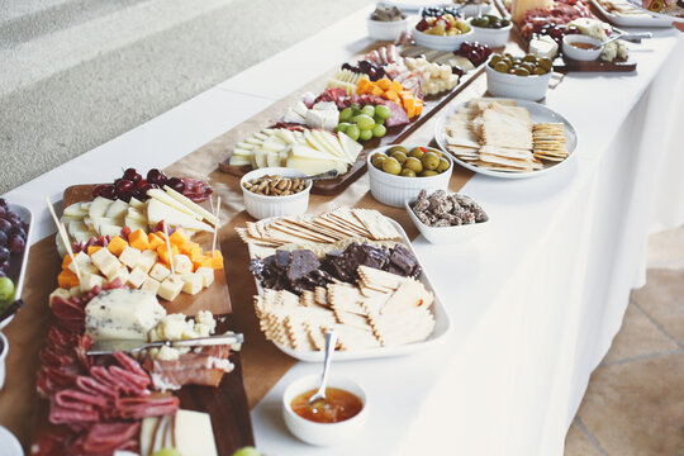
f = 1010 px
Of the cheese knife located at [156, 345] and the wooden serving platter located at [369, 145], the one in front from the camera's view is the cheese knife.
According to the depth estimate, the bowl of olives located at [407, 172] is 5.0 ft from the camera.
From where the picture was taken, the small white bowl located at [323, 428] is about 3.6 ft away.
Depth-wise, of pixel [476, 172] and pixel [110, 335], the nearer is pixel [110, 335].
